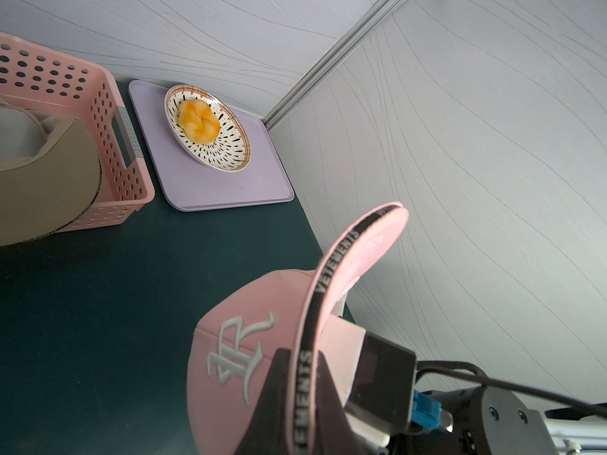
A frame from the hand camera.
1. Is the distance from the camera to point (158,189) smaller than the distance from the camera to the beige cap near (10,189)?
no
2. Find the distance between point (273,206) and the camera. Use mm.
663 millimeters or so.
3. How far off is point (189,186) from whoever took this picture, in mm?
Roughly 482 millimeters.
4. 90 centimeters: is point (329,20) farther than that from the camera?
no
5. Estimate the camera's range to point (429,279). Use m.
Looks like 0.66 meters.
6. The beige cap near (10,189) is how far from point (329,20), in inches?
Best guess: 26 inches.
